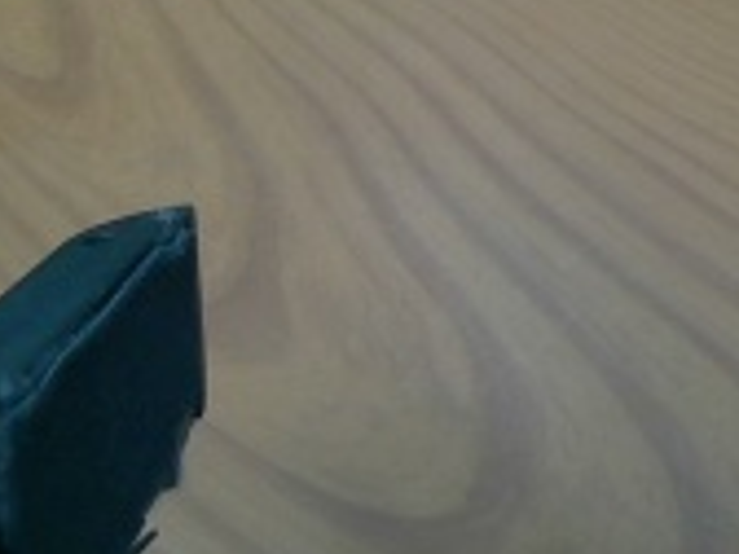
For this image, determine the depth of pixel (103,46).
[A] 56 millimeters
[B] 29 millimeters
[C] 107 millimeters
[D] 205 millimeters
D
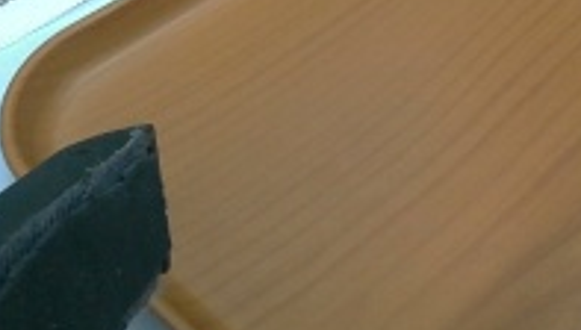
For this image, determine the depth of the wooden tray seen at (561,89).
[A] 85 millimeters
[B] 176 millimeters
B
